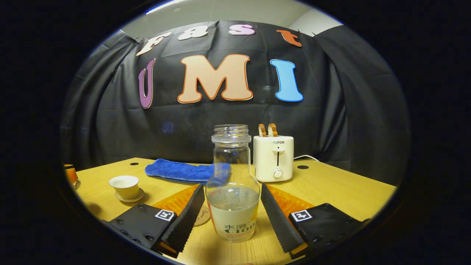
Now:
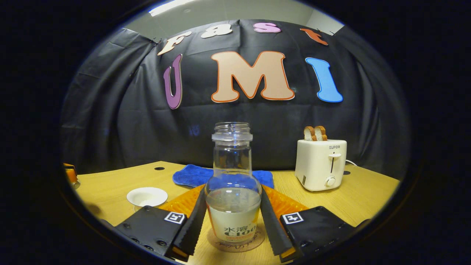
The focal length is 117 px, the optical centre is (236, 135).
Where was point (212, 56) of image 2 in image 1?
[182, 60]
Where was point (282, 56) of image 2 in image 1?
[247, 58]
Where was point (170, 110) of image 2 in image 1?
[142, 109]
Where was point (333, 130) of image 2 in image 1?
[291, 128]
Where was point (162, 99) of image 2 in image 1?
[136, 99]
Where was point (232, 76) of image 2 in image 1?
[197, 78]
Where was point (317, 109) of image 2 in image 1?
[275, 108]
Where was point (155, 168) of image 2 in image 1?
[130, 164]
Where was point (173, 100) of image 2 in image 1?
[146, 100]
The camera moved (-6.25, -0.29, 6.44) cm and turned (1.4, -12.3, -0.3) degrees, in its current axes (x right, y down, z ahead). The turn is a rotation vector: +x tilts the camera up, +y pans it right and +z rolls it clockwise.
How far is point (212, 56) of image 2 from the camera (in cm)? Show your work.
Match in image 1: (182, 60)
Lens distortion: too large to triangulate
Depth by eye: about 47.9 cm
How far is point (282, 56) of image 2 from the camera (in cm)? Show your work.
Match in image 1: (247, 58)
Lens distortion: too large to triangulate
Depth by eye: about 42.7 cm
